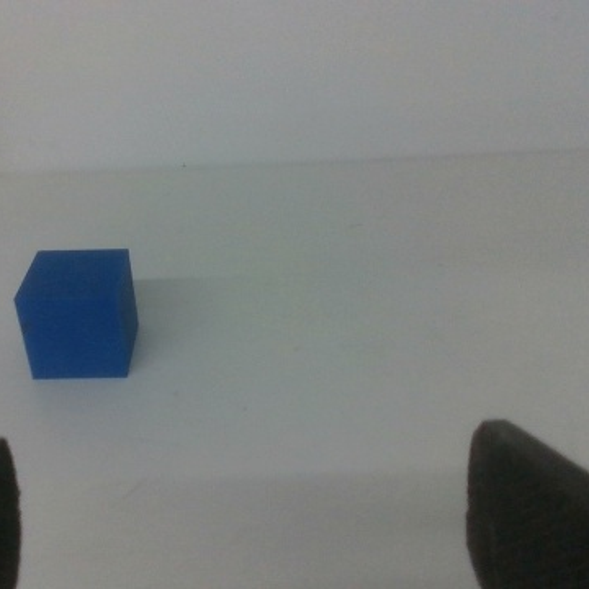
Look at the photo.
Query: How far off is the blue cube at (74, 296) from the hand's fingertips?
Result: The blue cube at (74, 296) is located 258 mm from the end effector's fingertips.
